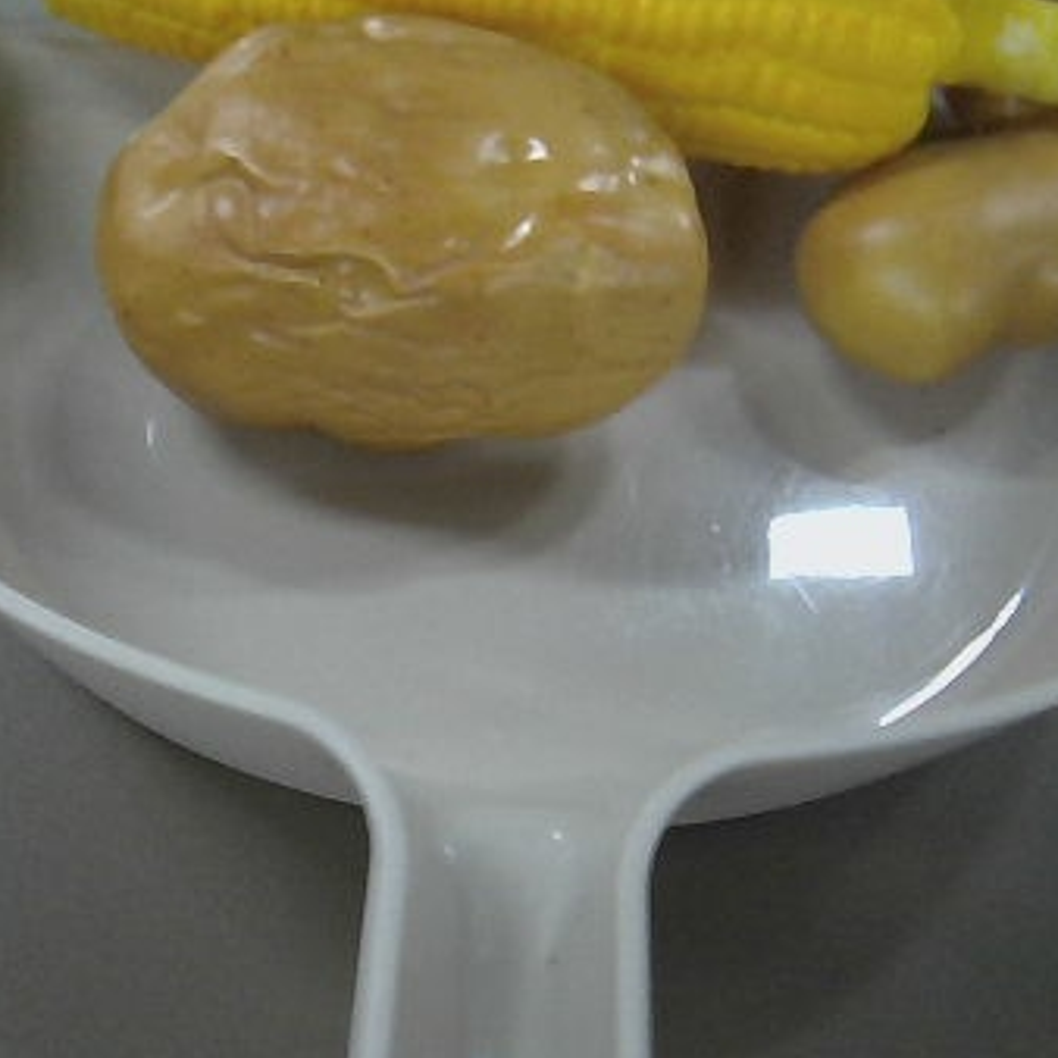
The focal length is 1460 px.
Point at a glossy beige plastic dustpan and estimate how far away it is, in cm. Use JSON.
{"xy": [496, 1025], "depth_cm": 17.5}
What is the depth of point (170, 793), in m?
0.229
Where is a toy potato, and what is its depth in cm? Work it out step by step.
Position in the image: (402, 226)
Endpoints: (98, 233), (705, 233)
Span in pixels = 705 - 98 = 607 px
Actual span ≈ 8.6 cm
Distance from the camera = focal length · actual span / span in pixels = 1460 · 8.6 / 607 = 20.7 cm
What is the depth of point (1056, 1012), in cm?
21.9
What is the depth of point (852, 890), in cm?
22.5
